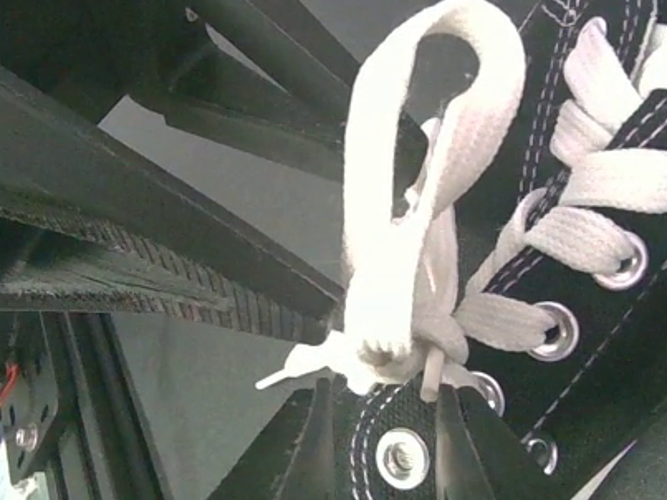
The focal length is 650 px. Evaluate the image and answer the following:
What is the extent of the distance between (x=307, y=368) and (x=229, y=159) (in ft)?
0.37

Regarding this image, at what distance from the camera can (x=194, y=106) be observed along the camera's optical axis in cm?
13.6

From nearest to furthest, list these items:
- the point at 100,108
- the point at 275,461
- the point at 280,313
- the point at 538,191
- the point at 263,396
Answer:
the point at 275,461 < the point at 280,313 < the point at 538,191 < the point at 100,108 < the point at 263,396

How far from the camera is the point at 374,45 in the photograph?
0.759 feet

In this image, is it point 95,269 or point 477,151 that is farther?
point 95,269

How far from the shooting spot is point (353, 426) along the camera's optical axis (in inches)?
4.96

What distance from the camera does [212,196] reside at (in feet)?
0.97

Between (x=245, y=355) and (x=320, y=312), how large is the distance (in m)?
0.17

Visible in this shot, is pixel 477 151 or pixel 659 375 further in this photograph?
pixel 659 375

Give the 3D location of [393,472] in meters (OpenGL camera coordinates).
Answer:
(0.011, -0.039, -0.118)

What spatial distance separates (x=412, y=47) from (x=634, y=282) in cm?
5.3

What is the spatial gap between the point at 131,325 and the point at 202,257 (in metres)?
0.26

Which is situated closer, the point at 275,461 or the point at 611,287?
the point at 275,461

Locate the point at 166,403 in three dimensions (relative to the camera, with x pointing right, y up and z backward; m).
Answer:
(-0.074, -0.067, -0.296)

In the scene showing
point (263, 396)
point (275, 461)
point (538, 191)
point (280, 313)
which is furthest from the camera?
point (263, 396)

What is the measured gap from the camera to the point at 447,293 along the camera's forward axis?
0.11 meters

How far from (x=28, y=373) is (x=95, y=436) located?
3.41 inches

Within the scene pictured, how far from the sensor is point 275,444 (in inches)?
2.91

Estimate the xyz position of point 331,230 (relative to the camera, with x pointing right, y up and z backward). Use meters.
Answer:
(0.000, 0.007, -0.231)

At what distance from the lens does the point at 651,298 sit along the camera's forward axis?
0.11 m

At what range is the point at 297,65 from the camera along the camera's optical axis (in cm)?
10.6

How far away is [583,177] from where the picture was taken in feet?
0.35

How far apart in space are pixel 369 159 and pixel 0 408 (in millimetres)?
400
